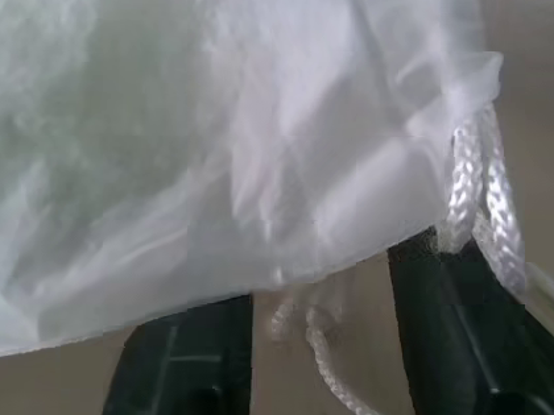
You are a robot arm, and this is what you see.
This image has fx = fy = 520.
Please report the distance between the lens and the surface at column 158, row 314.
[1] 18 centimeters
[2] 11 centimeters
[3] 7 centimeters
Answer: [3] 7 centimeters
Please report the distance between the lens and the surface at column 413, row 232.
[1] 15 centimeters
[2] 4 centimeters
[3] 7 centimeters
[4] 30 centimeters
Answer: [3] 7 centimeters
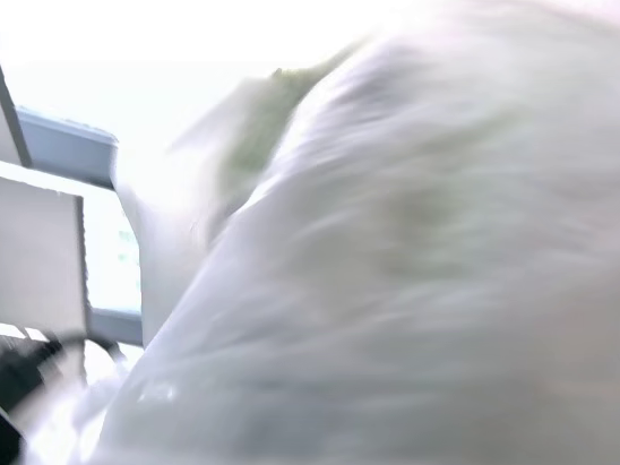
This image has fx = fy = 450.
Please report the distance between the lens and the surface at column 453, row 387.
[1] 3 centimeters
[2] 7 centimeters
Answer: [2] 7 centimeters
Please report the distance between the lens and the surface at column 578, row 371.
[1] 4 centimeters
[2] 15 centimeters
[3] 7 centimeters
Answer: [3] 7 centimeters
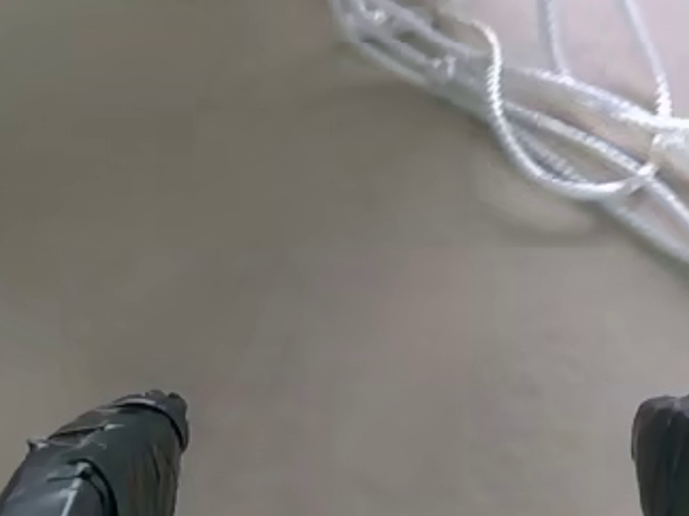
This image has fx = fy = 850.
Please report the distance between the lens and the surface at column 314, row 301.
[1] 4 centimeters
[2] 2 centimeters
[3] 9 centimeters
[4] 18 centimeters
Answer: [4] 18 centimeters
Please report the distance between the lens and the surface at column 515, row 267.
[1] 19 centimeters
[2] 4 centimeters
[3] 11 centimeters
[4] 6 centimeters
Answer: [1] 19 centimeters
